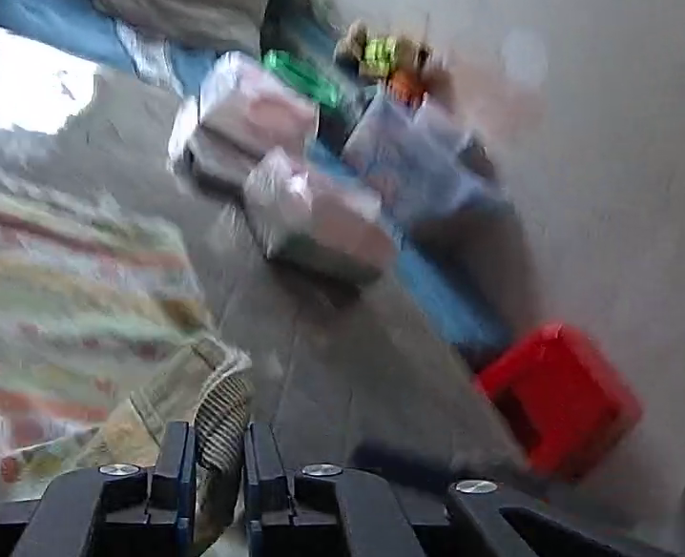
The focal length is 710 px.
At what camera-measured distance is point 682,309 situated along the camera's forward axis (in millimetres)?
1696

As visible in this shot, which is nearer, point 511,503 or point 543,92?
point 511,503

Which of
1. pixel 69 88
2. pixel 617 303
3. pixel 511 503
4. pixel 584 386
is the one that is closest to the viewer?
pixel 511 503

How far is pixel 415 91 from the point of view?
2.182 metres

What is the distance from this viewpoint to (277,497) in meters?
0.109

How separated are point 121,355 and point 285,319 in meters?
0.178

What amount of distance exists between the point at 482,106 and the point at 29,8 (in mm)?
1339

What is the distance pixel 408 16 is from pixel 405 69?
27.8cm

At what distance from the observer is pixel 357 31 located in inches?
90.34

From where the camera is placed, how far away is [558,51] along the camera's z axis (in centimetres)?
198.5

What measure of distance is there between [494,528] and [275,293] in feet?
1.494

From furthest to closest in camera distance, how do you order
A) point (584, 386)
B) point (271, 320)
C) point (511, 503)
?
point (584, 386) → point (271, 320) → point (511, 503)

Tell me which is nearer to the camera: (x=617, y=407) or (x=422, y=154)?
(x=617, y=407)

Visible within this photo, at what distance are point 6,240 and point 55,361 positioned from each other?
8.6 centimetres

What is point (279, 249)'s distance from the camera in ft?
1.859

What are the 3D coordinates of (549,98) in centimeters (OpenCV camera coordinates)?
(62.3, -52.0, 199.3)

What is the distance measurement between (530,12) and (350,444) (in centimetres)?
193.2

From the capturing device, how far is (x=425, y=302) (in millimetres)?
1666

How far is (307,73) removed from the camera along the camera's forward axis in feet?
7.195

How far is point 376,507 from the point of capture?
0.094 metres

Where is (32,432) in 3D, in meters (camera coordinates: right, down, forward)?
(-0.131, 0.067, 0.279)

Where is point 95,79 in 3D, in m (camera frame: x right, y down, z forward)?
(-0.221, -0.183, 0.603)

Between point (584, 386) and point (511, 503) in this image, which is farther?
point (584, 386)
